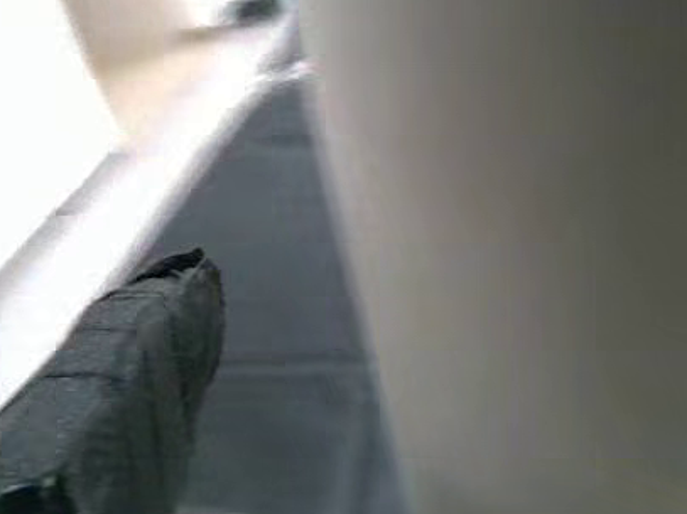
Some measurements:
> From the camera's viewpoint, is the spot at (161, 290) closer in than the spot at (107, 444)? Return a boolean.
false
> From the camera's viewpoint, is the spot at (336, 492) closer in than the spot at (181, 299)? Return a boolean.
false
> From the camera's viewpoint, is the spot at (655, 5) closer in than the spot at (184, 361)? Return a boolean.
true
